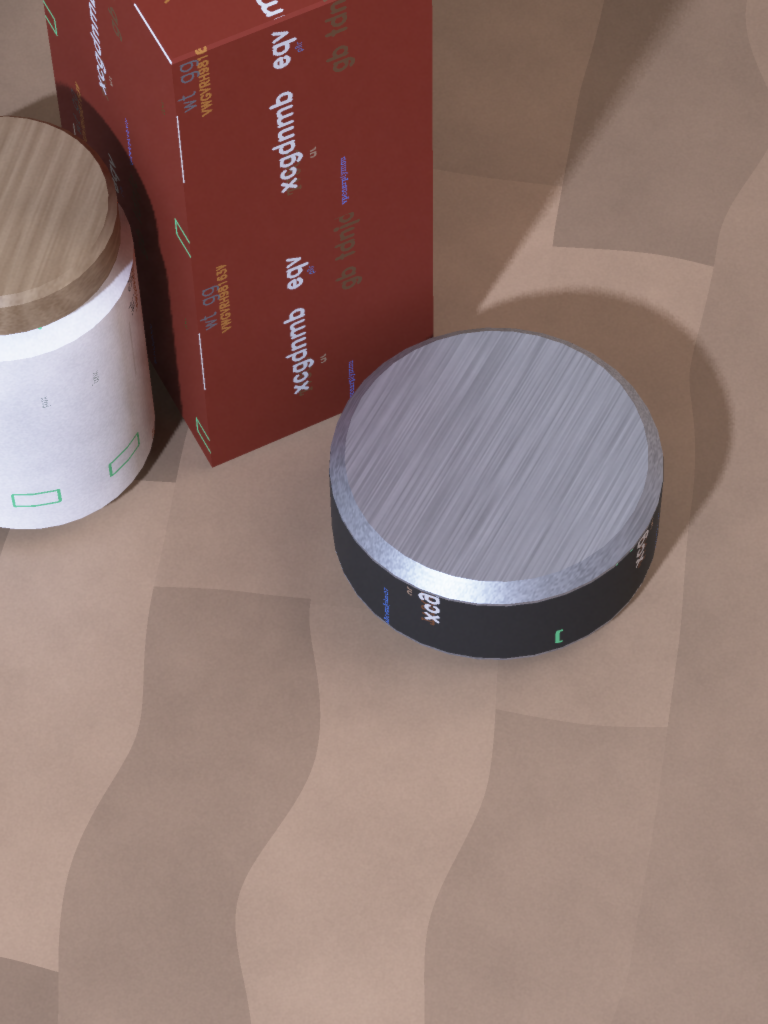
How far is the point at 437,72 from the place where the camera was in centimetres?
97.0

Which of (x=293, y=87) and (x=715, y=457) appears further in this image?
(x=715, y=457)

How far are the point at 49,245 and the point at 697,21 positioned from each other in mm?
253

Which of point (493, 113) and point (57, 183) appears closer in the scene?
point (57, 183)

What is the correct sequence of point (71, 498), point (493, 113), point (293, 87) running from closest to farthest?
point (293, 87)
point (71, 498)
point (493, 113)

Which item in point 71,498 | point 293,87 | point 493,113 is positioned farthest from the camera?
point 493,113

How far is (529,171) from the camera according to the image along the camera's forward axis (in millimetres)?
949

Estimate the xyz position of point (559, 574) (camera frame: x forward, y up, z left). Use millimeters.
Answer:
(835, -15, -43)

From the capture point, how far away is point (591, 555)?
83.8 cm

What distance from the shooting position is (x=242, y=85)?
777mm

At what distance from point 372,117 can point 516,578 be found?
0.119 meters

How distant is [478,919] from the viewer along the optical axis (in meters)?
0.822

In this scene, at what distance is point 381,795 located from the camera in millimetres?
841

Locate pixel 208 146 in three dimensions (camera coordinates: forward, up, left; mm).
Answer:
(788, 85, 41)

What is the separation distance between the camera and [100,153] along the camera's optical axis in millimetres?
867

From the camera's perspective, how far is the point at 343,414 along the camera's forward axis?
0.866 metres

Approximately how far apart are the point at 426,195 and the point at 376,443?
64 millimetres

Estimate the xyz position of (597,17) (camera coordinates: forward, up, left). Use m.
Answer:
(0.981, 0.144, -0.062)

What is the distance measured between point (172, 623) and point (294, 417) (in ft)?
0.220

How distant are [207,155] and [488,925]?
198 mm

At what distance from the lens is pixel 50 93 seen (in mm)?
968

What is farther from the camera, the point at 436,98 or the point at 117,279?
the point at 436,98

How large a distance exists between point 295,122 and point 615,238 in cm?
16.4
